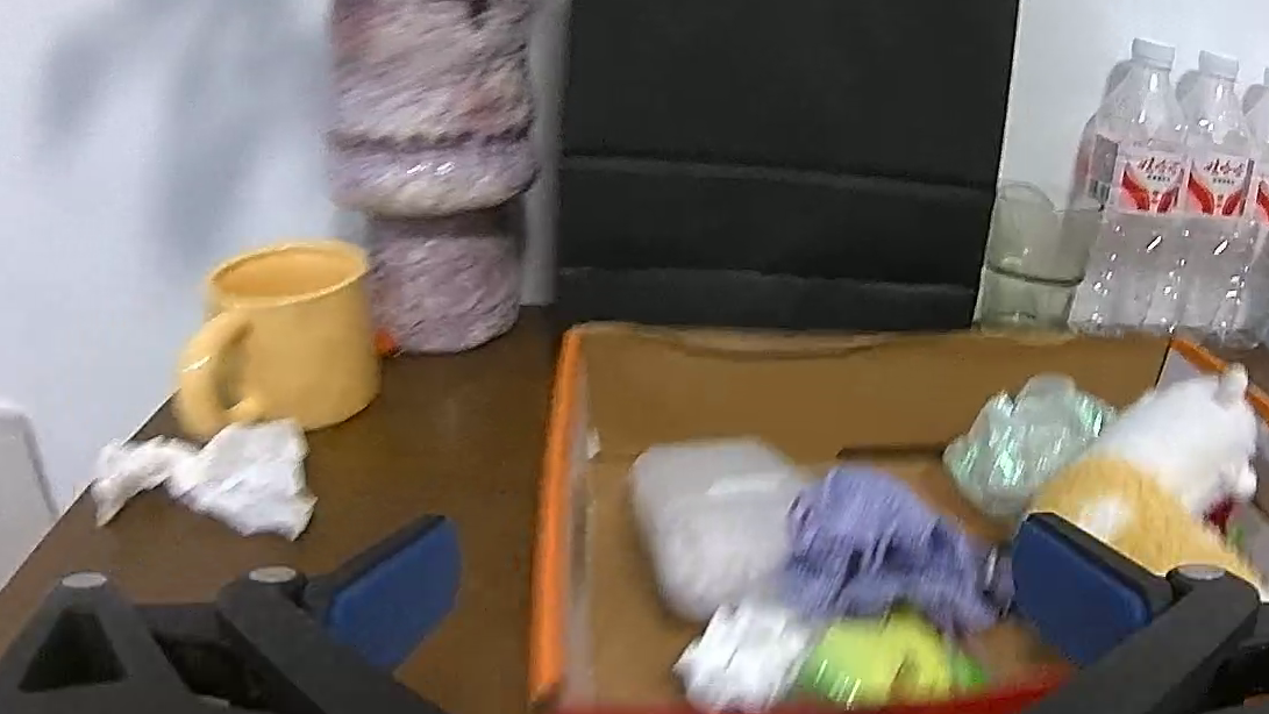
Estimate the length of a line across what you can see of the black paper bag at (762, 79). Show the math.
True size ~ 25.2 cm
Edge pixels: (561, 60), (1008, 103)
Apparent size = sqrt((1008 - 561)**2 + (103 - 60)**2) = 449 px
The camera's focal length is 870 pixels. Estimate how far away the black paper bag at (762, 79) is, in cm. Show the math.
Distance from the camera = focal length * true size / apparent size = 870 * 25.2 / 449 = 48.8 cm
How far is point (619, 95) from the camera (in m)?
0.465
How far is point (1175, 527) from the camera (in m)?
0.273
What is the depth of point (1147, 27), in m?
0.577
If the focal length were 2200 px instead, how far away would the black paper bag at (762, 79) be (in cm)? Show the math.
Distance from the camera = focal length * true size / apparent size = 2200 * 25.2 / 449 = 123.5 cm
